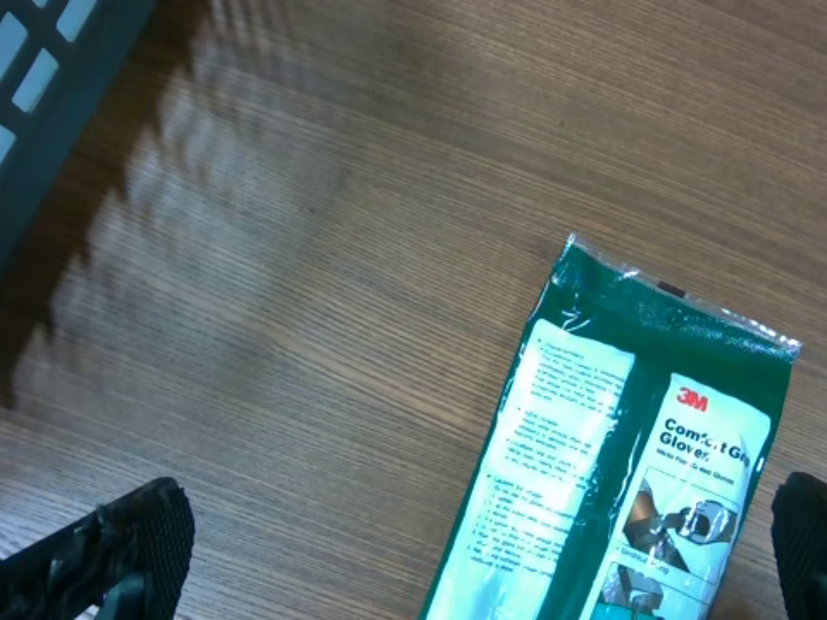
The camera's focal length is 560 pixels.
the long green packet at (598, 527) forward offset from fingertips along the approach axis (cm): 12
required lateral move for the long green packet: right
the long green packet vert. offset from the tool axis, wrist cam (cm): down 13
